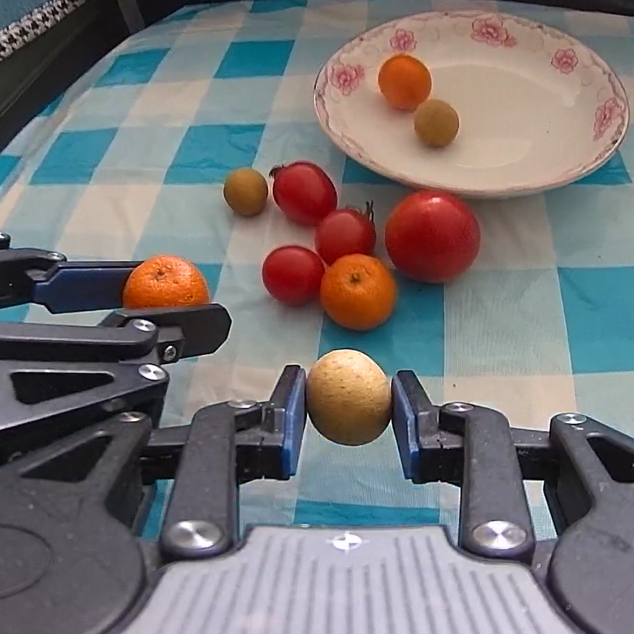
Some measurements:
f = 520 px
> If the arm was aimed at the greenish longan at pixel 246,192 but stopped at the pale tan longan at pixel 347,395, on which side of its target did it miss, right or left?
Right
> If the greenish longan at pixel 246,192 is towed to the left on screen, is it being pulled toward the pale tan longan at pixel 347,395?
No
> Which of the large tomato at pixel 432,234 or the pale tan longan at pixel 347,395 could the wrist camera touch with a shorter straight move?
The pale tan longan
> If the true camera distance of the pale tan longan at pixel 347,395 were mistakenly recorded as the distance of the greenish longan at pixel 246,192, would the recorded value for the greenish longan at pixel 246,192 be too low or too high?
Too low
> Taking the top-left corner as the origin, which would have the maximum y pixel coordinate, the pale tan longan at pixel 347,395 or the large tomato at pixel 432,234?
The pale tan longan
